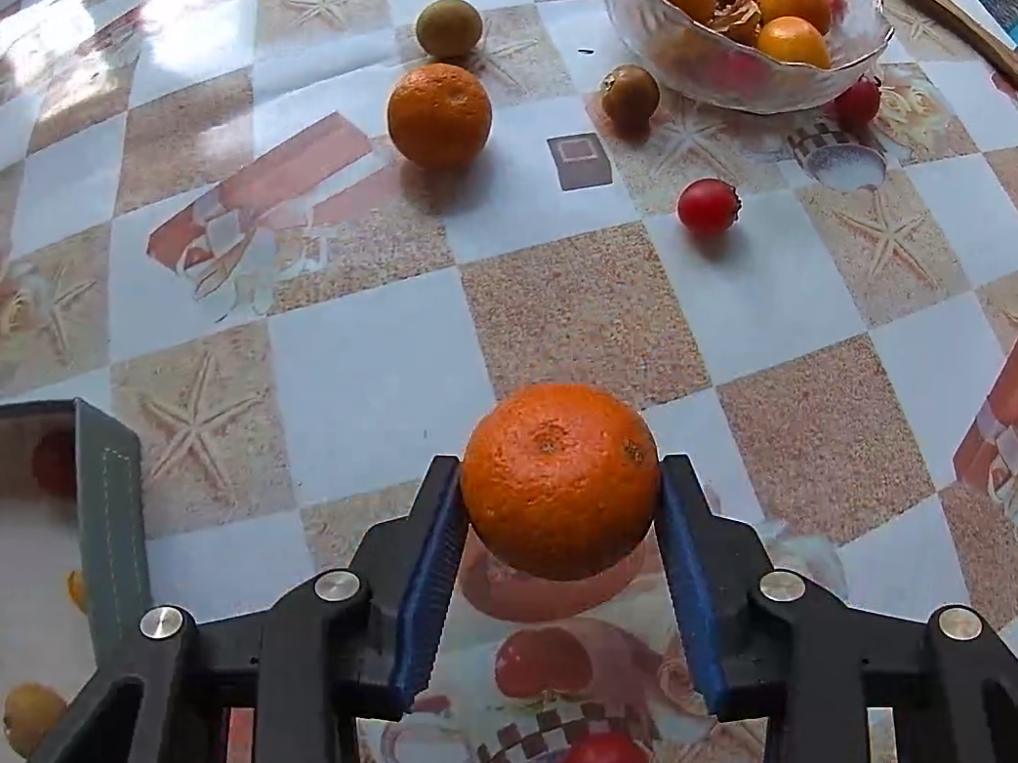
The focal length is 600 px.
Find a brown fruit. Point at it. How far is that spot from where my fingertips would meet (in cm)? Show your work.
Where the fingertips would meet: pixel (560, 473), depth ≈ 13.1 cm
Brown fruit: pixel (631, 95), depth ≈ 21.2 cm
Ahead = object depth - fingertip depth = 21.2 - 13.1 = 8.1 cm
Right of the fingertips ≈ 2.6 cm
Down from the fingertips ≈ -11.7 cm
Distance = sqrt(ahead^2 + right^2 + down^2) = sqrt(8.1^2 + 2.6^2 + (-11.7)^2) = 14.5 cm
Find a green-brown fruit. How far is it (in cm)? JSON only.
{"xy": [449, 28], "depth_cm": 21.8}
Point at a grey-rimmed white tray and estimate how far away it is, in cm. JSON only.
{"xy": [107, 529], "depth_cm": 12.7}
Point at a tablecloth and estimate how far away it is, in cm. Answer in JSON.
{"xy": [361, 373], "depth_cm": 17.7}
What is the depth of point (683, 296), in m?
0.197
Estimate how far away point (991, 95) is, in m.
0.268
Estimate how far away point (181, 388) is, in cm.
16.8
